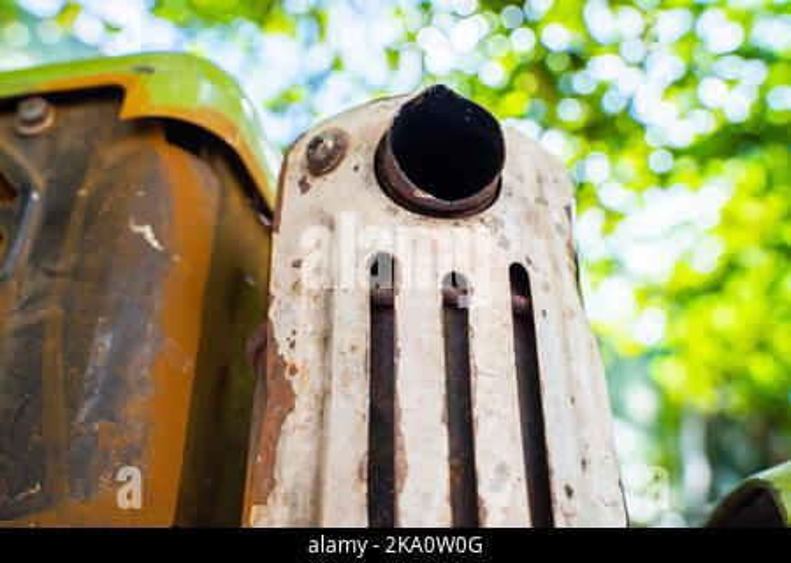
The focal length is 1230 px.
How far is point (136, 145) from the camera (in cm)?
56.1
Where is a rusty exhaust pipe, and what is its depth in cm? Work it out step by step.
Location: (442, 155)
Edge pixels: (378, 146), (503, 164)
Apparent size = √((503 − 378)² + (164 − 146)²) = 126 px
Real size ≈ 4.7 cm
Distance = focal length × real size / apparent size = 1230 × 4.7 / 126 = 45.9 cm
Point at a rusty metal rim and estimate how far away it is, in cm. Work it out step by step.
Location: (420, 196)
Edge pixels: (375, 153), (496, 197)
Apparent size = √((496 − 375)² + (197 − 153)²) = 129 px
Real size ≈ 4.7 cm
Distance = focal length × real size / apparent size = 1230 × 4.7 / 129 = 44.8 cm
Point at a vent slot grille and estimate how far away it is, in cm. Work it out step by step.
Location: (382, 396)
Edge pixels: (378, 526), (382, 255)
Apparent size = √((382 − 378)² + (526 − 255)²) = 271 px
Real size ≈ 9.2 cm
Distance = focal length × real size / apparent size = 1230 × 9.2 / 271 = 41.8 cm
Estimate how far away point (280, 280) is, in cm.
45.3
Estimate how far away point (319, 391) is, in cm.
41.9
